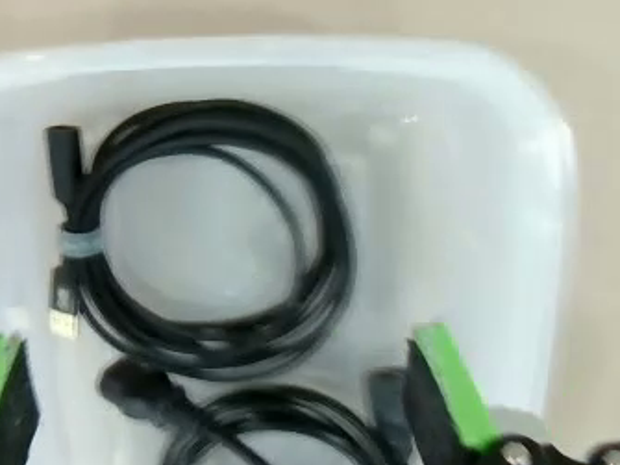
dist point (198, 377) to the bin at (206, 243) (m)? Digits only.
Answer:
0.060
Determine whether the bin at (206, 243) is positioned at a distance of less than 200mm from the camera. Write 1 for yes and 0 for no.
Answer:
0
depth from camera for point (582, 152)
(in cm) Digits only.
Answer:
30.4
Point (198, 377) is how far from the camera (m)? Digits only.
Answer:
0.292
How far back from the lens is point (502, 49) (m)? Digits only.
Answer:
0.287
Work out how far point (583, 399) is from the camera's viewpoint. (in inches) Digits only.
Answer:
13.6
